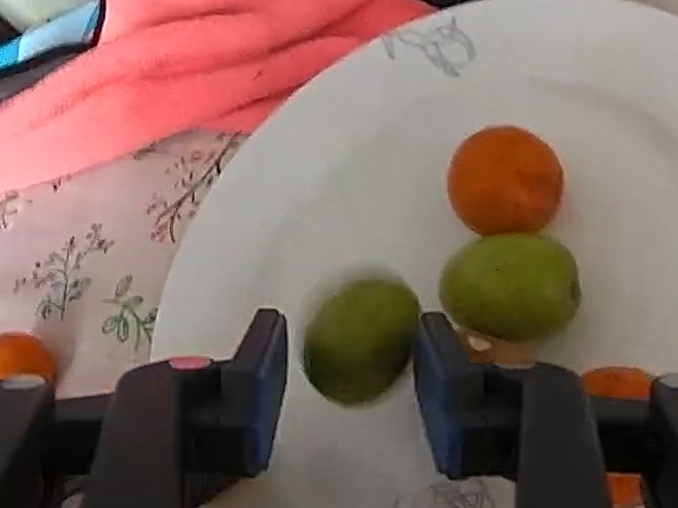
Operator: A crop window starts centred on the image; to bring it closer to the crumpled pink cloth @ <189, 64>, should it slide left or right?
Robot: left
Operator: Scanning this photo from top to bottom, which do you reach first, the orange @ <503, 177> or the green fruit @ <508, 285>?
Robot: the orange
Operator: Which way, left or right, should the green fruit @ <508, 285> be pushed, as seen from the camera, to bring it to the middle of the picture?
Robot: left
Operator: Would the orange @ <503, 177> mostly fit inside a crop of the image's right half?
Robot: yes
